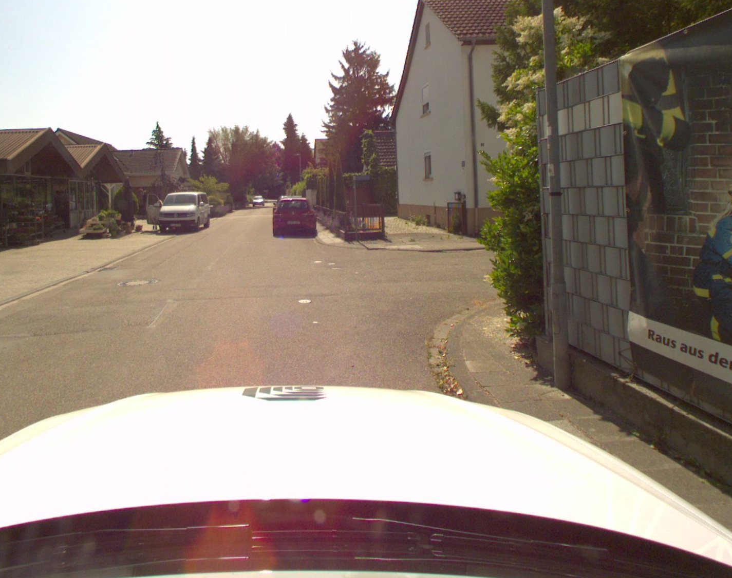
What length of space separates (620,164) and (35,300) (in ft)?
27.7

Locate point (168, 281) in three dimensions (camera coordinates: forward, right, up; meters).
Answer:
(9.16, -3.81, 0.12)

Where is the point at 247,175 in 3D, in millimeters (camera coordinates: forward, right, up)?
(66098, -16597, 15313)

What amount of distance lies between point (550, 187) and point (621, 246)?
721 millimetres

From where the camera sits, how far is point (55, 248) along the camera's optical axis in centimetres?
1614

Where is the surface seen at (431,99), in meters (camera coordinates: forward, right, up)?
(19.75, 2.55, 7.49)

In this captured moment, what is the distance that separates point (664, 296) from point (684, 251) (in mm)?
291

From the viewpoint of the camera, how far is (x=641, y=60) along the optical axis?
313 cm

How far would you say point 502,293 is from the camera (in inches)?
213

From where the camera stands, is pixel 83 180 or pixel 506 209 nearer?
pixel 506 209

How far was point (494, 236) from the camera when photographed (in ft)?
18.1

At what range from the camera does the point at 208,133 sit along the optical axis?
6463cm

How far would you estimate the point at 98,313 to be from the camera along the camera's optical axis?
6.53m

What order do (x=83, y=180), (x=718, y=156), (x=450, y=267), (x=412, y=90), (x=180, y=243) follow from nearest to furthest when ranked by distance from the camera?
1. (x=718, y=156)
2. (x=450, y=267)
3. (x=180, y=243)
4. (x=412, y=90)
5. (x=83, y=180)

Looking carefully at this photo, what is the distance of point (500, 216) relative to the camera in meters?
4.97

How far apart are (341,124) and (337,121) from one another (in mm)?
3599

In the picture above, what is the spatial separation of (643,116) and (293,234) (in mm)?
17425

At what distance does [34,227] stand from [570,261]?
75.0ft

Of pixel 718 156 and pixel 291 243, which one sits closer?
pixel 718 156

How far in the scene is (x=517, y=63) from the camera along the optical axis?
239 inches

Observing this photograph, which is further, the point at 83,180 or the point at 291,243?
the point at 83,180

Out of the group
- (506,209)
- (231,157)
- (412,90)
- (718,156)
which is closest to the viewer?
(718,156)

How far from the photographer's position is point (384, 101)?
5553 centimetres
